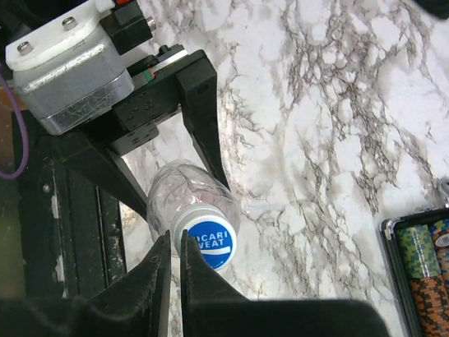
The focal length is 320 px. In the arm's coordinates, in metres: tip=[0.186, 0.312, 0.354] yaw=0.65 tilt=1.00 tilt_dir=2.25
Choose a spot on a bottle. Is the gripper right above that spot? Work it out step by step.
Bottle: at (214, 218)
Where the gripper would land: (196, 241)
Offset right in the image: about 0.018 m
Offset up in the image: about 0.010 m
Image right, in the arm's axes = (cos(yaw), sin(yaw)) = (cos(0.65), sin(0.65)) = (0.796, 0.605)
Image up, in the arm's axes = (-sin(yaw), cos(yaw)) = (-0.605, 0.796)
Move = offset right * image right + offset up * image up = 0.018 * (0.796, 0.605) + 0.010 * (-0.605, 0.796) = (0.008, 0.019) m
Target = tip + move = (0.186, 0.312) + (0.008, 0.019) = (0.194, 0.331) m
Distance to move = sqrt(0.008^2 + 0.019^2) = 0.021 m
Lined up (within 0.02 m)? 0.021 >= 0.02, so no
